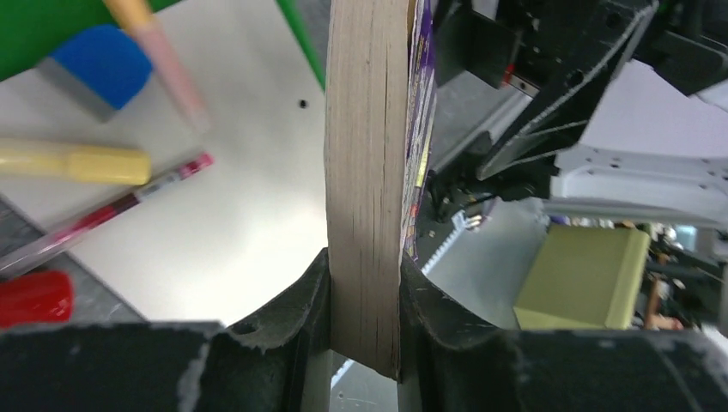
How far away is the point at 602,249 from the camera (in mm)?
808

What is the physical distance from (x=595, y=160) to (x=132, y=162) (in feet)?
1.621

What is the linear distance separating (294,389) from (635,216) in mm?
805

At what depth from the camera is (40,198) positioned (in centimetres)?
23.0

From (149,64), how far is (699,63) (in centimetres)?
38.6

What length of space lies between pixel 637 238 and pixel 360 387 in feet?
2.285

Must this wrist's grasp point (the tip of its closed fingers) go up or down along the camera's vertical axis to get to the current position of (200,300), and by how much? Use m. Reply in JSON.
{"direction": "down", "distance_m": 0.058}

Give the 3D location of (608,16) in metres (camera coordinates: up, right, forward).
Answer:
(0.103, 0.128, 0.198)

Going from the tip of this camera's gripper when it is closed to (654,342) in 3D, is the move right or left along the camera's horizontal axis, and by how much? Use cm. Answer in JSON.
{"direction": "right", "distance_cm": 2.7}

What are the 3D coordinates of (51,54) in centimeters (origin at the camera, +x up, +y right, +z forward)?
(8.8, -18.3, 21.1)

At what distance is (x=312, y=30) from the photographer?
1.237 feet

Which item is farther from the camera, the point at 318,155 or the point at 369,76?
the point at 318,155

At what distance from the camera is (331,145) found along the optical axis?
0.364 feet

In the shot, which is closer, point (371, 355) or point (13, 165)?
point (371, 355)

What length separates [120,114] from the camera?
0.844 ft

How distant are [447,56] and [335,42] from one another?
0.693 feet

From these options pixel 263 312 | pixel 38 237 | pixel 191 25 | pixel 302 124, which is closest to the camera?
pixel 263 312

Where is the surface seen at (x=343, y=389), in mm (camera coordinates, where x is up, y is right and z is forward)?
(-216, -31, 439)

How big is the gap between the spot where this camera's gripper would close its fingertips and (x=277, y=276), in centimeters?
22.0

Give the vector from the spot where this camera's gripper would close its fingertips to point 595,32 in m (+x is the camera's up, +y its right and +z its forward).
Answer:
(0.115, 0.126, 0.053)

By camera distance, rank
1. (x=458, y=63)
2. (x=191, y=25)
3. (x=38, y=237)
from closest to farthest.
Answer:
(x=38, y=237) → (x=191, y=25) → (x=458, y=63)

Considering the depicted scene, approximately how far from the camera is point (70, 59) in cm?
21.7

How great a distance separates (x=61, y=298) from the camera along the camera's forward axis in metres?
0.220

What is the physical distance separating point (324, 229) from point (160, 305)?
0.155m

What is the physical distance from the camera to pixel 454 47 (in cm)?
29.0

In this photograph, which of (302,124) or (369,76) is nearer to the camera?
(369,76)

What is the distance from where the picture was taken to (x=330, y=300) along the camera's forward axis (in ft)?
0.374
